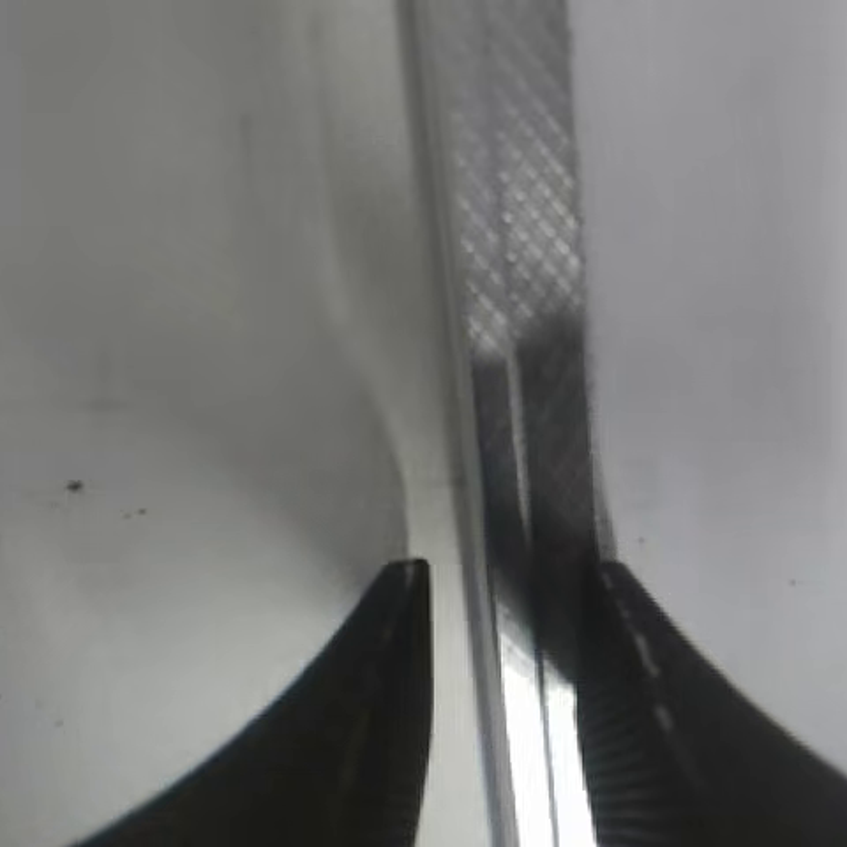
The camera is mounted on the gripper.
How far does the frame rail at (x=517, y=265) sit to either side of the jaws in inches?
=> 0.1in to the right
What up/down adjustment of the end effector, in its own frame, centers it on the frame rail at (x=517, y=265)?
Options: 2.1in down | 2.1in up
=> 2.1in up
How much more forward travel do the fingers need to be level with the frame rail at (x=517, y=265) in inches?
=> 0.3in
